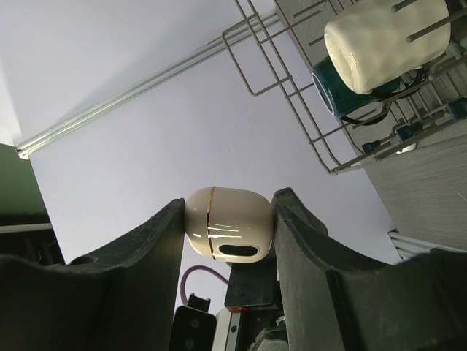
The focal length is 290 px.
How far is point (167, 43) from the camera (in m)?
0.797
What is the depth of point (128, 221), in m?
0.887
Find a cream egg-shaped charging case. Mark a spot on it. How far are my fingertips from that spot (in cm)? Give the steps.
Where the fingertips would meet: pixel (229, 209), depth ~ 14.9 cm
Cream egg-shaped charging case: pixel (229, 222), depth ~ 13.0 cm
Ahead = object depth - fingertip depth = 13.0 - 14.9 = -1.9 cm
Right of the fingertips ~ 0.0 cm
Down from the fingertips ~ 0.3 cm
Total distance = sqrt(ahead**2 + right**2 + down**2) = sqrt((-1.9)**2 + 0.0**2 + 0.3**2) = 1.9 cm
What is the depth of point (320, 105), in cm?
84.9
